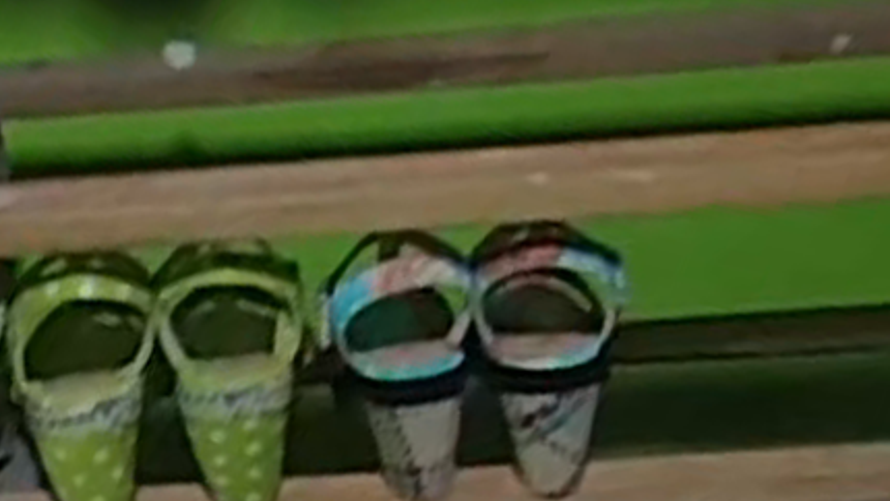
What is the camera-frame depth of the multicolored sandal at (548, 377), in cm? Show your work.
Opposite edges: (543, 220), (558, 499)
Real span across the line of sight ~ 15.0 cm
Apparent span = sqrt((558 - 543)**2 + (499 - 220)**2) = 279 px
Focal length ~ 1660 px
Distance from the camera = focal length * real span / apparent span = 1660 * 15.0 / 279 = 89.2 cm
